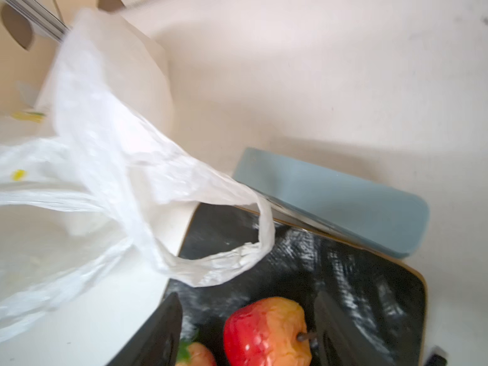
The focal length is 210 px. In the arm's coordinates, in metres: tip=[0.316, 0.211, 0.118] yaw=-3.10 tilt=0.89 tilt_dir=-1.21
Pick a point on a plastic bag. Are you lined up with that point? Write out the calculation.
Plastic bag: at (49, 203)
Where the gripper would land, going straight down: (286, 287)
Error right in the image ≈ -0.199 m
Error up in the image ≈ 0.068 m
Image right, in the arm's axes = (cos(yaw), sin(yaw)) = (cos(-3.10), sin(-3.10)) = (-0.999, -0.042)
Image up, in the arm's axes = (-sin(yaw), cos(yaw)) = (0.042, -0.999)
Move = error right × image right + error up × image up = -0.199 × (-0.999, -0.042) + 0.068 × (0.042, -0.999) = (0.202, -0.060) m
Goal = tip + move = (0.316, 0.211) + (0.202, -0.060) = (0.518, 0.151) m
Length of the move = √(0.202² + (-0.060)²) = 0.211 m
Lined up (within 0.02 m)? 0.211 ≥ 0.02, so no
